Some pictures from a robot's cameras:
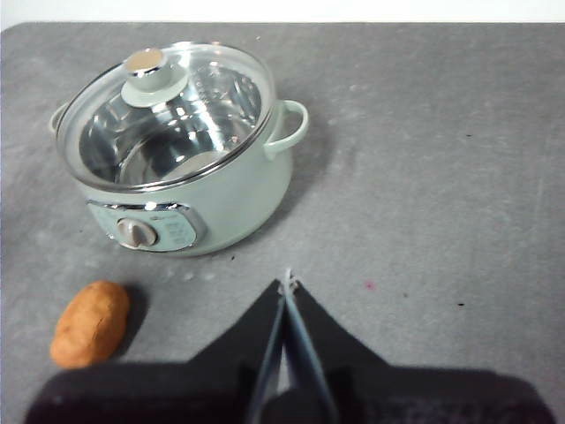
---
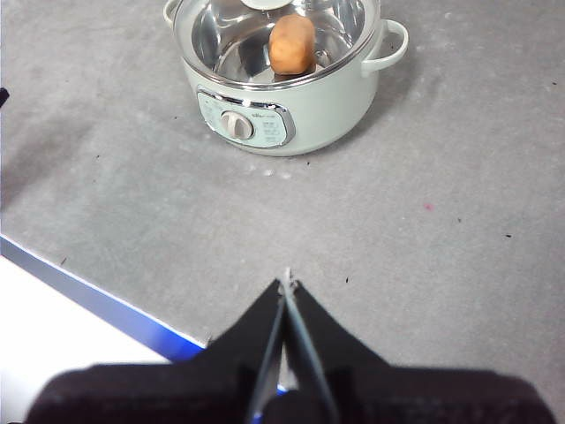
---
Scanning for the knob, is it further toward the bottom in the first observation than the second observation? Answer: yes
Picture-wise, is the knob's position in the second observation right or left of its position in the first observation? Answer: right
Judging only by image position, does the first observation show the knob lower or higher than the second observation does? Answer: lower
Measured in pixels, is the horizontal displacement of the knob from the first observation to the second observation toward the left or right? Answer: right
